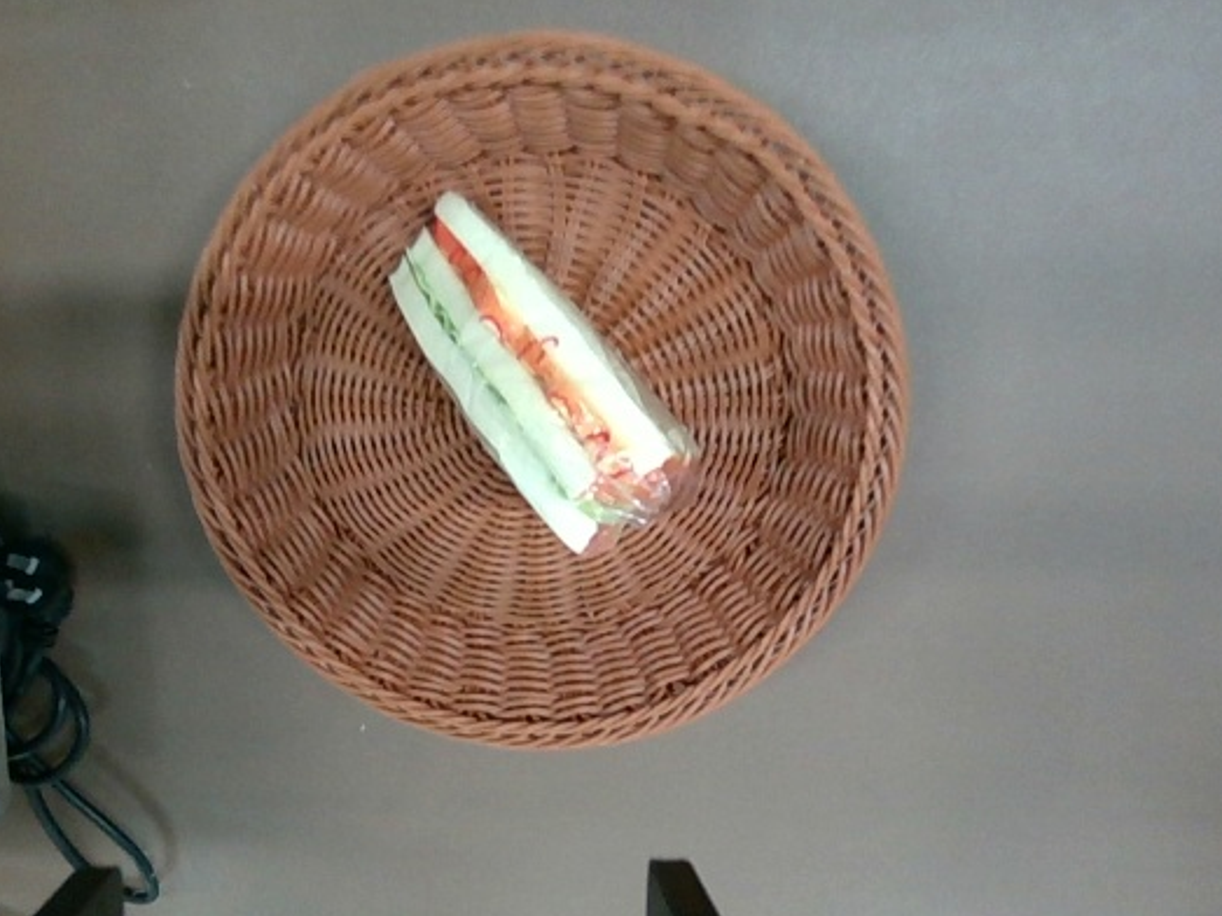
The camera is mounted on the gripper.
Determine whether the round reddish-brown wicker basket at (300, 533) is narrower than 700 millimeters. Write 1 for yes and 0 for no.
1

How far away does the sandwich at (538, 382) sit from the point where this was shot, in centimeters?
roughly 30.7 centimeters

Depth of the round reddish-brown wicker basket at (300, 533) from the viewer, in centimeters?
roughly 41.6 centimeters

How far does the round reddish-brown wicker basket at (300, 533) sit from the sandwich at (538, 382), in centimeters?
roughly 16.1 centimeters

